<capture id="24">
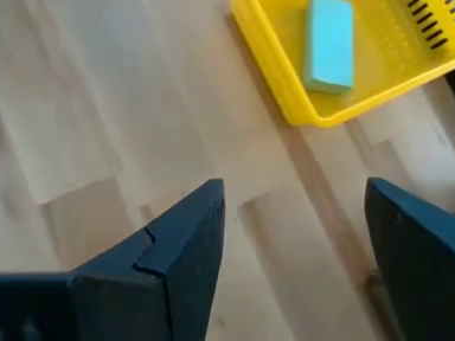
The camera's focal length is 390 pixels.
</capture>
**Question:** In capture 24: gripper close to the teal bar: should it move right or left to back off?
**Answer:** left

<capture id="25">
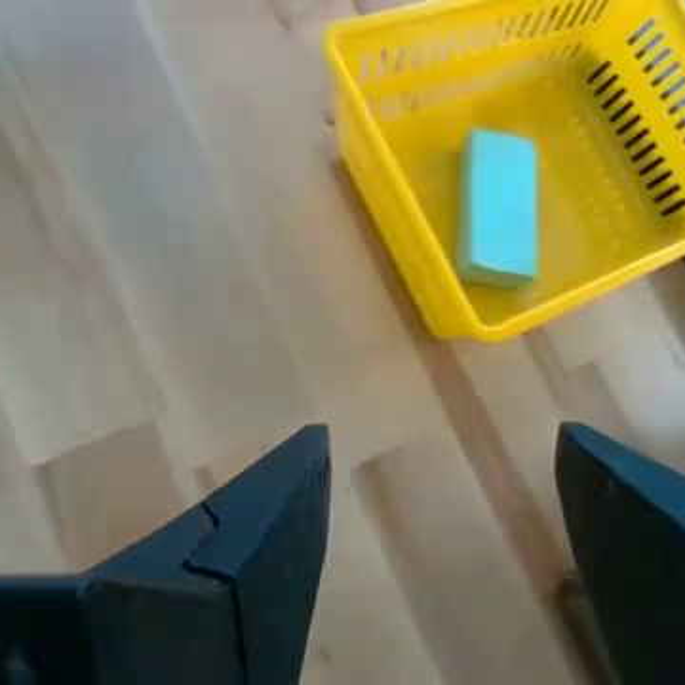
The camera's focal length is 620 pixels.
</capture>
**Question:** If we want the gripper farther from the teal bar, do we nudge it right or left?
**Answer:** left

